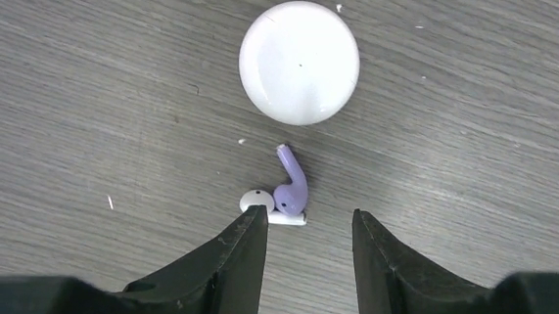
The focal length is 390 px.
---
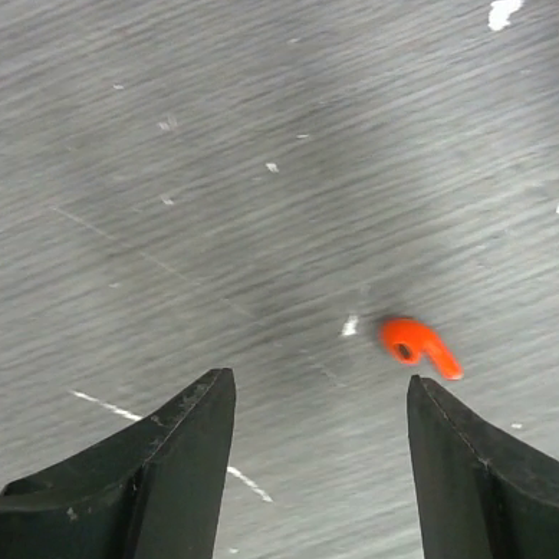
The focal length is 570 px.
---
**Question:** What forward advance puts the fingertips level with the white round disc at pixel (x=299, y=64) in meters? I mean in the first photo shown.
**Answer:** Looks like 0.047 m.

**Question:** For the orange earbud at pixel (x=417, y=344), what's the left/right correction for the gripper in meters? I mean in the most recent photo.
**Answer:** Should be 0.033 m right.

